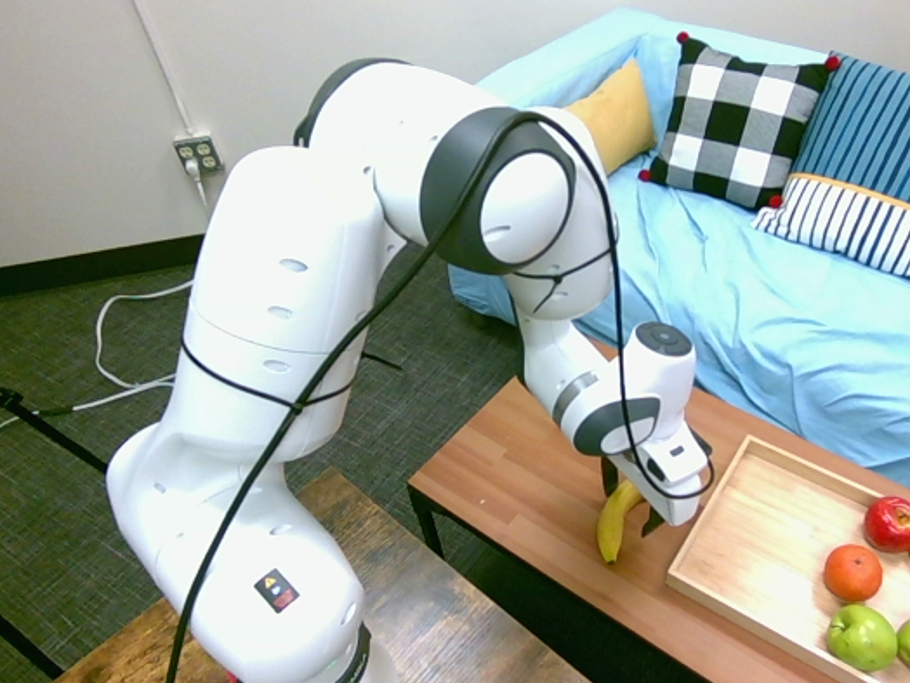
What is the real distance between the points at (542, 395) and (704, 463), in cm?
22.7
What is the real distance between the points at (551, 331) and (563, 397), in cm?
7.7
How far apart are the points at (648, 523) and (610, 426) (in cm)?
27.9
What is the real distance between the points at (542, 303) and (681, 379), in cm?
26.1
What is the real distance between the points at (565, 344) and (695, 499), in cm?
27.0
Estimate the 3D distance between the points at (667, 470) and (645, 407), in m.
0.118
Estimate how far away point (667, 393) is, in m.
0.815
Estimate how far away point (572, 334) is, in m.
0.841
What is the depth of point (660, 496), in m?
0.922
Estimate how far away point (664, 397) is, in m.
0.812
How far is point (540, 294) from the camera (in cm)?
60.8
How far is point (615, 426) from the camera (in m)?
0.774
